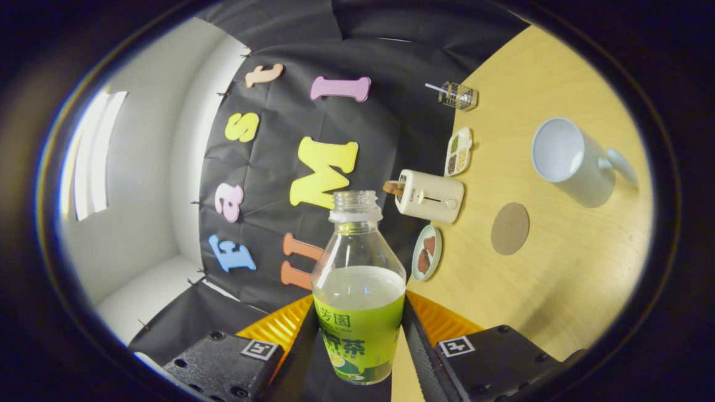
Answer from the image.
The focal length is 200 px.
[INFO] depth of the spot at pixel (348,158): 31 inches
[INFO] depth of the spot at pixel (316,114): 31 inches
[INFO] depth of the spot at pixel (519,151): 11 inches
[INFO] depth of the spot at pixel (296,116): 31 inches
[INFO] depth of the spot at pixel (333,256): 4 inches
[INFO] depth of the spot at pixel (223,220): 36 inches
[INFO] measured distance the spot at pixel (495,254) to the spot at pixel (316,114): 33 inches
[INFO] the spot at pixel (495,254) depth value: 11 inches
